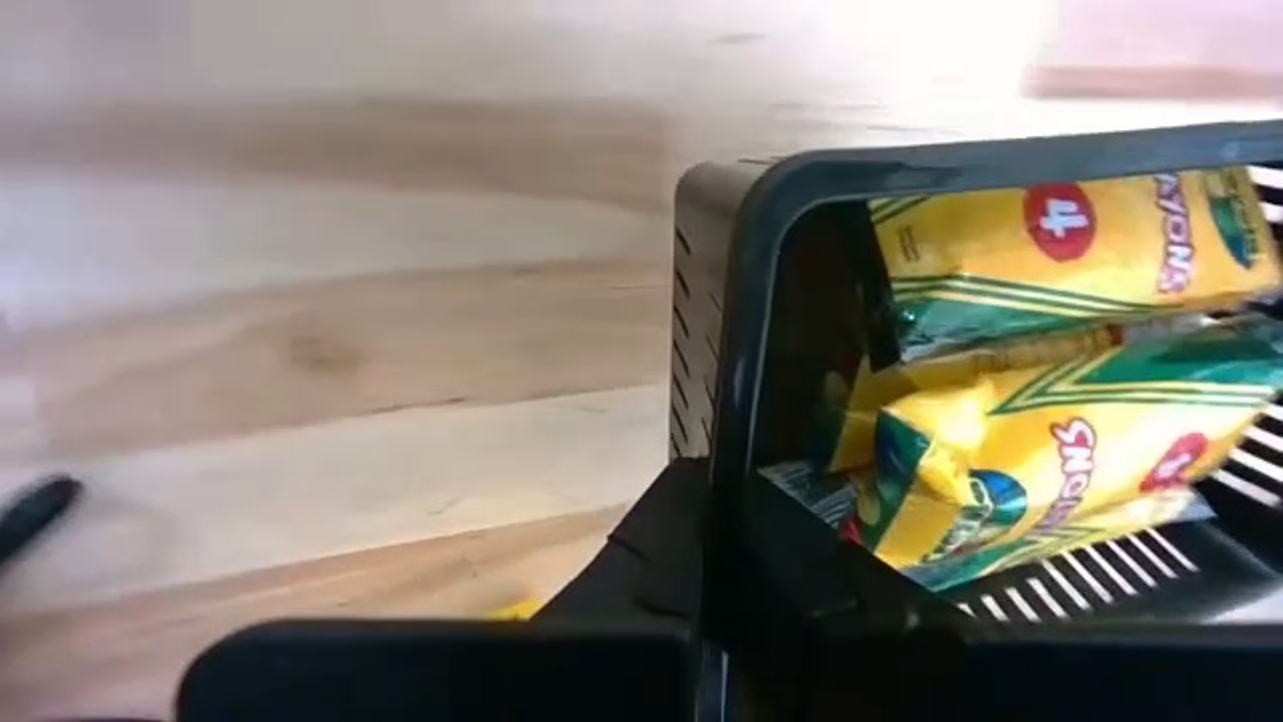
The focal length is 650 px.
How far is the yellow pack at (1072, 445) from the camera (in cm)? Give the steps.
True span: about 2.7 cm
Edges: (1055, 364), (1088, 515)
Span in pixels = sqrt((1088 - 1055)^2 + (515 - 364)^2) = 155 px
Depth = focal length * true span / span in pixels = 650 * 2.7 / 155 = 11.3 cm
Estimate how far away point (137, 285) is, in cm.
15.8
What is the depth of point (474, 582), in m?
0.22
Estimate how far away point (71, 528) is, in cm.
17.3
